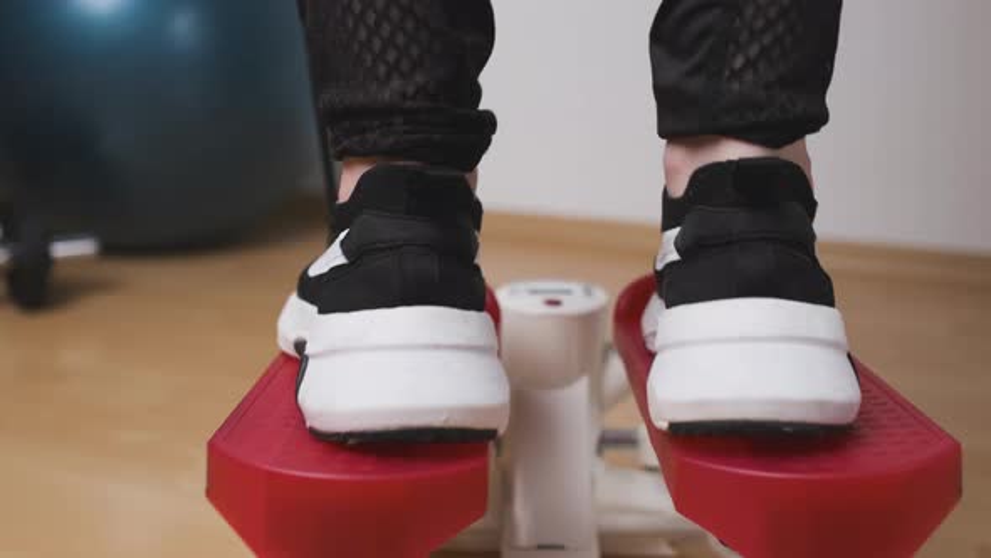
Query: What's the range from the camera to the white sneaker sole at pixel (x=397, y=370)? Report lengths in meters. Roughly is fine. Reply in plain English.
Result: The estimated depth of the white sneaker sole at pixel (x=397, y=370) from the camera is 0.65 m.
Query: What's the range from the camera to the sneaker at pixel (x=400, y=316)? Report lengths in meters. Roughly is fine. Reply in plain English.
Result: The estimated depth of the sneaker at pixel (x=400, y=316) from the camera is 0.67 m.
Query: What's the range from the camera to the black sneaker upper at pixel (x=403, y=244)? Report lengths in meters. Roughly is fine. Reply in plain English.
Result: The estimated depth of the black sneaker upper at pixel (x=403, y=244) from the camera is 0.69 m.
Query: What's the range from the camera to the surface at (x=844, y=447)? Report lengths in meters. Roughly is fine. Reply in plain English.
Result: The estimated depth of the surface at (x=844, y=447) from the camera is 0.66 m.
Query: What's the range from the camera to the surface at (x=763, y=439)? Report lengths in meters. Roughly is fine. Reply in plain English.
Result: The estimated depth of the surface at (x=763, y=439) from the camera is 0.66 m.
